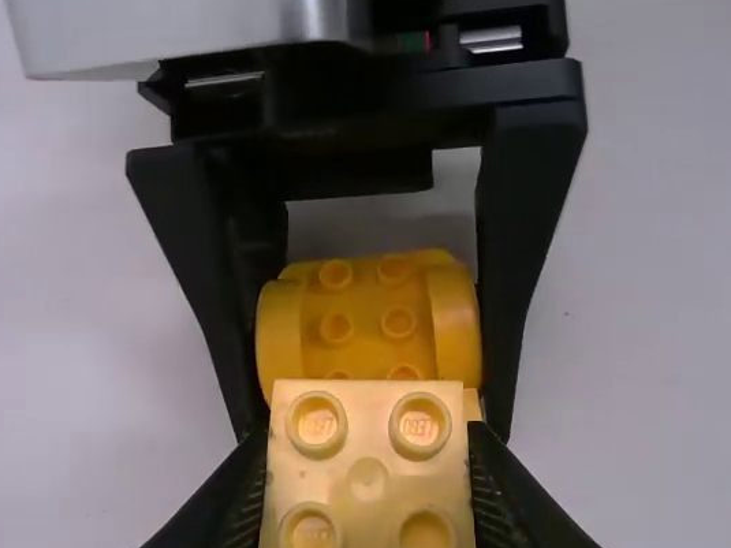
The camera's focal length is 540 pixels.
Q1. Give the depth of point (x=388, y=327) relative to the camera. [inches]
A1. 5.2 in

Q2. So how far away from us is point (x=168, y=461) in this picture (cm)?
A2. 14.8 cm

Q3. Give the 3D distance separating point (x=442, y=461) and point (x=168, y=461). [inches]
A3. 3.7 in

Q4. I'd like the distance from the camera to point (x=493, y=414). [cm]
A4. 12.8 cm

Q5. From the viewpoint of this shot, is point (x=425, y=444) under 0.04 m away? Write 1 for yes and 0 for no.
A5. 0

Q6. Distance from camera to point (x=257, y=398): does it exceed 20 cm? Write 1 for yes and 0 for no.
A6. 0

